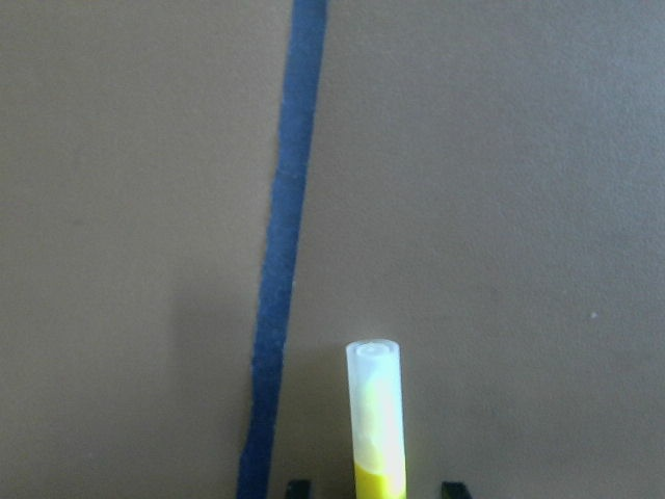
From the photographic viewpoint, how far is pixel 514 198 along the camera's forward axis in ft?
0.471

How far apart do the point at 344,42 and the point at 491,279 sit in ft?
0.272

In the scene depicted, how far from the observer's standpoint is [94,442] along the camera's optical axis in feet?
0.519

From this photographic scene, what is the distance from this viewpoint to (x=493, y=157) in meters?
0.142

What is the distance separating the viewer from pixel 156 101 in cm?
14.2

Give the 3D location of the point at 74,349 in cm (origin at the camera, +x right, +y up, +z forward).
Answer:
(-8.3, -3.3, 15.3)

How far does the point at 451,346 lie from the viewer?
151mm

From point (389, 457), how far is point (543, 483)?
0.178 feet

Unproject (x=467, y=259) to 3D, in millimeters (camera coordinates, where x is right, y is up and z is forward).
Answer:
(41, -3, 147)

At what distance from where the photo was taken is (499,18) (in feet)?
0.447

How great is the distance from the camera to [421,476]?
0.157m

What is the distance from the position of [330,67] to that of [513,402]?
0.118m

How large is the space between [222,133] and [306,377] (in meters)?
0.080

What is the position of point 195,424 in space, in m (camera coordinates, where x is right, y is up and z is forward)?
(-0.045, -0.058, 0.156)

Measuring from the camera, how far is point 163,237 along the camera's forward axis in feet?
0.484

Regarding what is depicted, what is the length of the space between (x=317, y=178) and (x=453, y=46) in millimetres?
54

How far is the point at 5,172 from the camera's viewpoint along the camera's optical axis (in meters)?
0.146

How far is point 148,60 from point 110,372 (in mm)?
97
